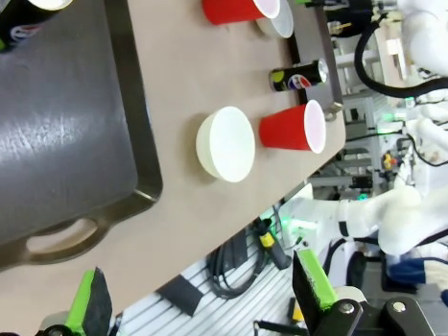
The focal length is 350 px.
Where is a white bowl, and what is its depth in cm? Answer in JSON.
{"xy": [224, 137], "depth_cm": 54.1}
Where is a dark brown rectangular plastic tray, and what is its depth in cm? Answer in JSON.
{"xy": [28, 140], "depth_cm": 35.6}
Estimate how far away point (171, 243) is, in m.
0.500
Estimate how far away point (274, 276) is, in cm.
101.2
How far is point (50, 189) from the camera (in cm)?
37.1
